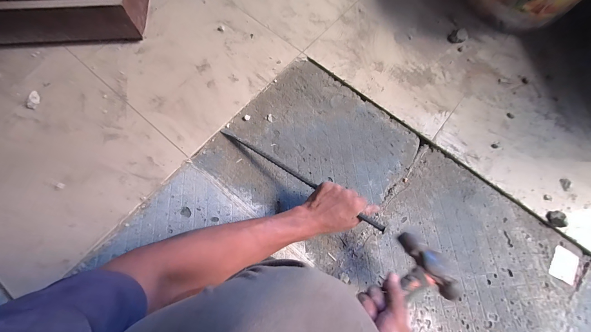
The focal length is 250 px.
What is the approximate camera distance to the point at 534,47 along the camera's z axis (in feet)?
2.328

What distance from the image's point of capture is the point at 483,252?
522 mm

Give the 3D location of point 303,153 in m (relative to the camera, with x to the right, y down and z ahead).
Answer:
(0.018, -0.029, 0.578)

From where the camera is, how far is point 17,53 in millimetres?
619

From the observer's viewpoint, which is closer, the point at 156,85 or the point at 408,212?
the point at 408,212

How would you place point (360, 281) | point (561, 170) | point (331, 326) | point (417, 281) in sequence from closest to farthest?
1. point (331, 326)
2. point (417, 281)
3. point (360, 281)
4. point (561, 170)

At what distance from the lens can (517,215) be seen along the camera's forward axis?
21.53 inches

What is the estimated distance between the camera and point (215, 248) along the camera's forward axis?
30.3 cm

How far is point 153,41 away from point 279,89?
1.168ft

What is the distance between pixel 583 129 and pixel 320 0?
2.436 ft

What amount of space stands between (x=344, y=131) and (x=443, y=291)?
14.41 inches

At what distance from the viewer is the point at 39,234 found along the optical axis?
498mm

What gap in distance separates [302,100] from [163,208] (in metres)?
0.401

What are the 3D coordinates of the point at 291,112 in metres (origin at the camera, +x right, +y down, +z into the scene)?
(-0.010, -0.132, 0.614)

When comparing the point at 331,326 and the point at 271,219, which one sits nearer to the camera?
the point at 331,326

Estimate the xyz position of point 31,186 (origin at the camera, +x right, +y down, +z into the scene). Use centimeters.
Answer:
(-55.0, 4.3, 52.3)

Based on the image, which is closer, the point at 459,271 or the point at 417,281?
the point at 417,281

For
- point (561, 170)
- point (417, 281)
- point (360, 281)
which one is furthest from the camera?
point (561, 170)

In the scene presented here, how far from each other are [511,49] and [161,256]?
949 millimetres

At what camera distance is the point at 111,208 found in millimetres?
520

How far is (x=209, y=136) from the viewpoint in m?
0.583

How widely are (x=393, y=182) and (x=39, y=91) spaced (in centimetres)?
84.8

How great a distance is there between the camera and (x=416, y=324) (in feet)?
1.555
